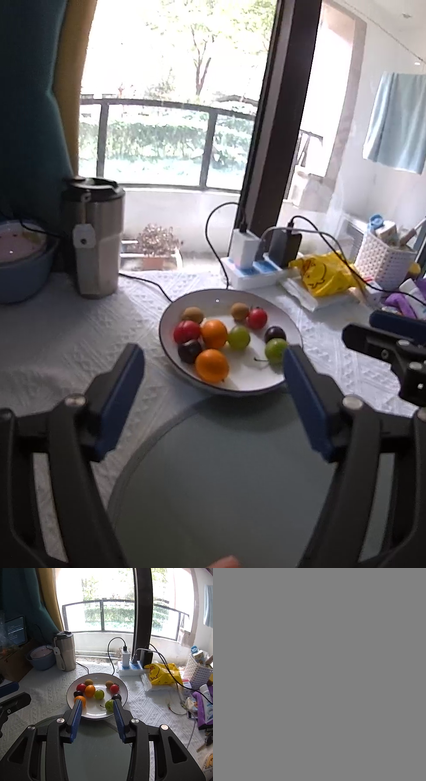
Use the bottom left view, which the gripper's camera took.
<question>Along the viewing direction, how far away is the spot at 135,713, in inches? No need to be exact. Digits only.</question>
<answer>10</answer>
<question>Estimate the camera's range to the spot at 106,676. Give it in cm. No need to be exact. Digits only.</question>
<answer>35</answer>
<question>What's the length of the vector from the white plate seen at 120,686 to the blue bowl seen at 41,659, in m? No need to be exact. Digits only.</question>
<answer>0.34</answer>
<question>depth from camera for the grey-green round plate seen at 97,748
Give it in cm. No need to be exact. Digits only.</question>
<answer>18</answer>
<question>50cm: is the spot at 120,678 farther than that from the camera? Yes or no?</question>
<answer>no</answer>
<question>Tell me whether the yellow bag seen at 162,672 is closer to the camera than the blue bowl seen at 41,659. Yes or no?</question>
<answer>yes</answer>
